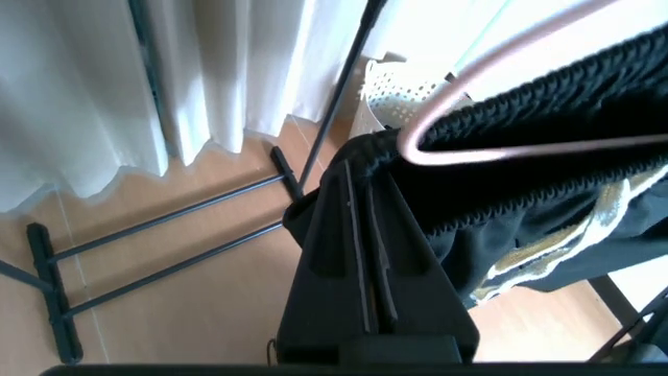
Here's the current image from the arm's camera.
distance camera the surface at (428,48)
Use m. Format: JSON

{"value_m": 1.07}

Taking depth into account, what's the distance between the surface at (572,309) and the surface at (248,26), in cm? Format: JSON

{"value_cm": 149}

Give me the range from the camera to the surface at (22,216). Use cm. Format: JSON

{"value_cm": 95}

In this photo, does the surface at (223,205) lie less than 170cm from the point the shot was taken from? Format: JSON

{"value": true}

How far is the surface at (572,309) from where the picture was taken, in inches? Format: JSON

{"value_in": 51}

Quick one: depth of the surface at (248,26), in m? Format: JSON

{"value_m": 0.83}

